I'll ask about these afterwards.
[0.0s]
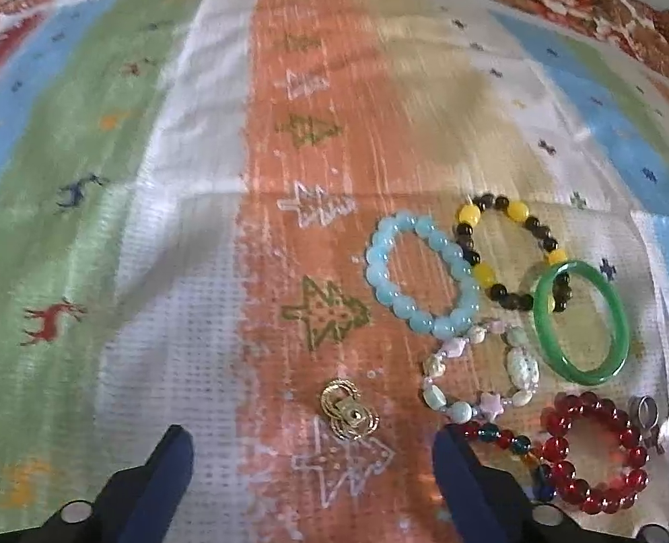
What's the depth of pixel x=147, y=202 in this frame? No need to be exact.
215mm
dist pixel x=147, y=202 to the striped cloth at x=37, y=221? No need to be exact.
71mm
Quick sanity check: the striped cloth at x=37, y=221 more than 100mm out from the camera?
yes
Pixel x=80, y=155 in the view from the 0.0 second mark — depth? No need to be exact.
231mm
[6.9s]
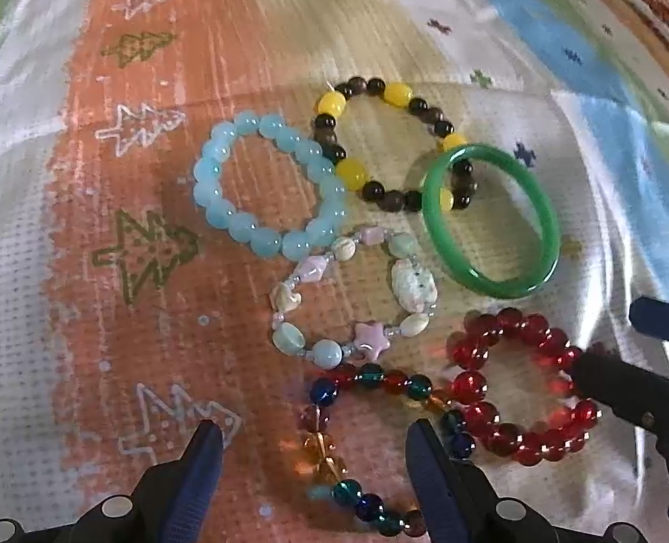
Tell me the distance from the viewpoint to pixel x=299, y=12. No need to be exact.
221mm
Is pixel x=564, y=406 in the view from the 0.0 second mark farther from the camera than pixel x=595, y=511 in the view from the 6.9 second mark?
yes
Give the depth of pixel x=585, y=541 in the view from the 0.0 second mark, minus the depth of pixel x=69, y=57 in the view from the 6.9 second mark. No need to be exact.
-121mm
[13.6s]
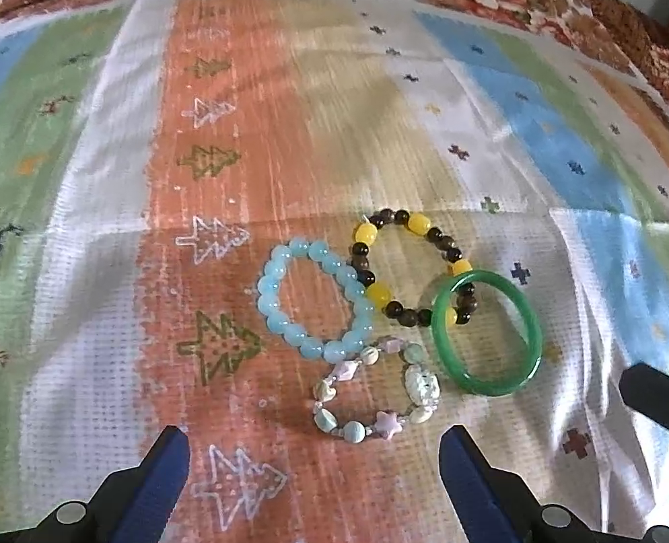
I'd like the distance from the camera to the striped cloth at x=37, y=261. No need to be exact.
198mm
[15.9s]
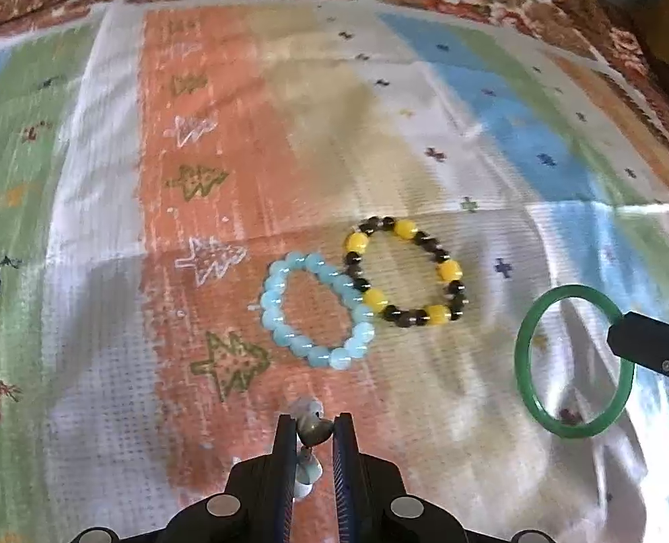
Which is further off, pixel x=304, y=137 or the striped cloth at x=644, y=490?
pixel x=304, y=137
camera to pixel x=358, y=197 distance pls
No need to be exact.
285mm
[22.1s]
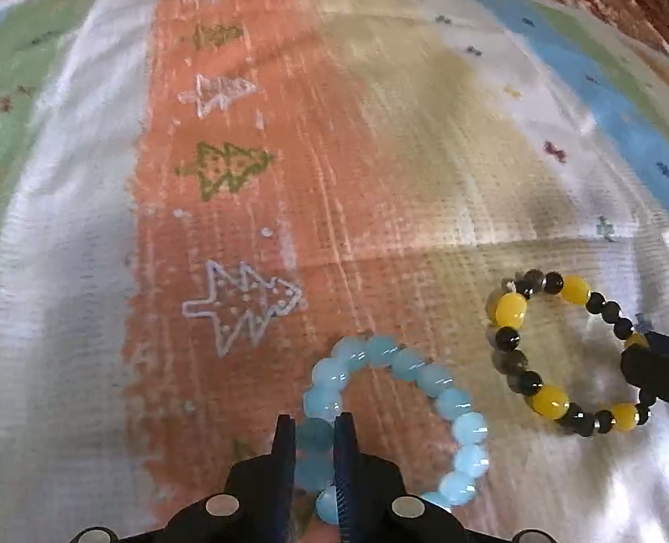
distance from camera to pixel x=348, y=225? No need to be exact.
166mm
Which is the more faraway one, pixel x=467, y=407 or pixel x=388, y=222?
pixel x=388, y=222
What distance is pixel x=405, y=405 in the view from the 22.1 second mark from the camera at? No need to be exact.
131mm
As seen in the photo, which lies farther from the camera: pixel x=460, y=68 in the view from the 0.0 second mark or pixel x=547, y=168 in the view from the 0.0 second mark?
pixel x=460, y=68 in the view from the 0.0 second mark
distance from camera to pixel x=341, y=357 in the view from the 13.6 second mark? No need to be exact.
200mm
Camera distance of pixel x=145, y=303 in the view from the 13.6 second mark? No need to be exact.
199mm
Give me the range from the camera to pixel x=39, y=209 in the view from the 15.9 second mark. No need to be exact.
231mm
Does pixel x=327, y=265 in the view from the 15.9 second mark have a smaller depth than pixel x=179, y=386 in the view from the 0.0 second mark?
no
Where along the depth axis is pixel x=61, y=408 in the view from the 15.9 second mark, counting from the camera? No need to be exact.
166mm
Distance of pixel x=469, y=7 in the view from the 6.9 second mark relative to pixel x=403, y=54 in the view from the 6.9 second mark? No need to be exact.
122mm
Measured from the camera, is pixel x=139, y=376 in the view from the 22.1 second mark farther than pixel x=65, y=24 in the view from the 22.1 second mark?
no
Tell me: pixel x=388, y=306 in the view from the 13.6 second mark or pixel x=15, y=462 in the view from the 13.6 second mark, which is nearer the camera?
pixel x=15, y=462 in the view from the 13.6 second mark
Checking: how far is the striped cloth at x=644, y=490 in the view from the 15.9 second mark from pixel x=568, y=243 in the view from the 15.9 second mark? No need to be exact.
204mm
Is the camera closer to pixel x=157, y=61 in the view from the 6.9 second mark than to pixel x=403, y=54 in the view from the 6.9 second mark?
yes
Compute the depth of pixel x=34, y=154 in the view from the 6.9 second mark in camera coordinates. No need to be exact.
150mm
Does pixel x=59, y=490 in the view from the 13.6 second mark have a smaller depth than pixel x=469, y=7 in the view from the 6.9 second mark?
yes
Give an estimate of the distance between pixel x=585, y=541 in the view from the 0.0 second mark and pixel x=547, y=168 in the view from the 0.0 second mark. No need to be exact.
278mm
